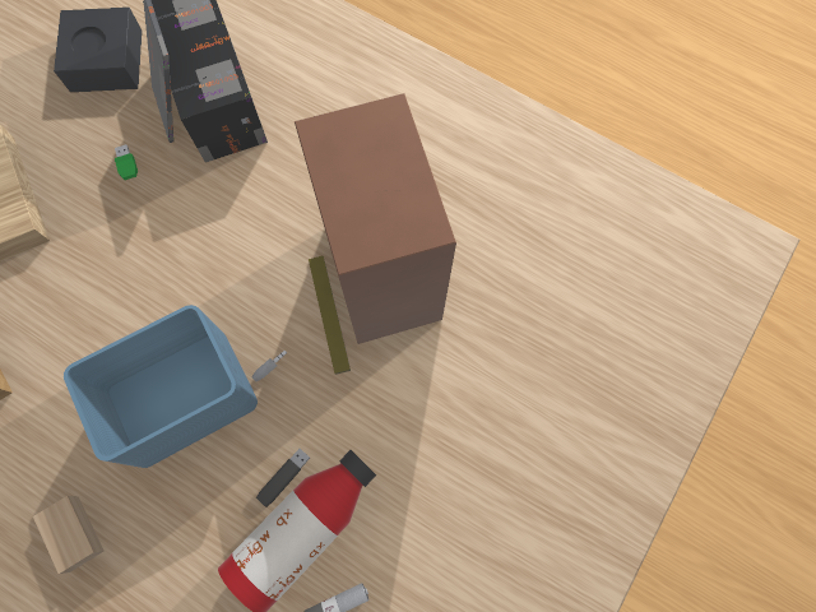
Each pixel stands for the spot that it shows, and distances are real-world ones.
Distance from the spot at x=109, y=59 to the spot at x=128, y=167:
109 mm
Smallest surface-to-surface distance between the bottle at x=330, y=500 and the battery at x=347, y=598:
23 mm
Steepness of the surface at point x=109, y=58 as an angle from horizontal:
0°
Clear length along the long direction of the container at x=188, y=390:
108 mm
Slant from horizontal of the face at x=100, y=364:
90°
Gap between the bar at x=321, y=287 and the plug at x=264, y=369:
37 mm
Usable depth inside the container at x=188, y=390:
76 mm
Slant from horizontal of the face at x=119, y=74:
89°
